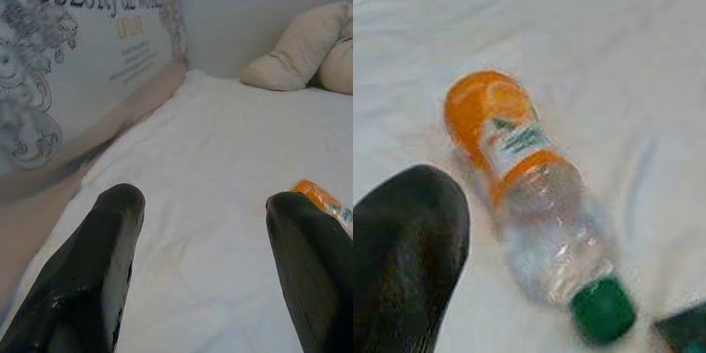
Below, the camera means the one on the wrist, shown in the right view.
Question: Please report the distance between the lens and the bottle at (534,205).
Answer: 34.1 centimetres

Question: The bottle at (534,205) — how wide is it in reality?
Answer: 5.7 centimetres

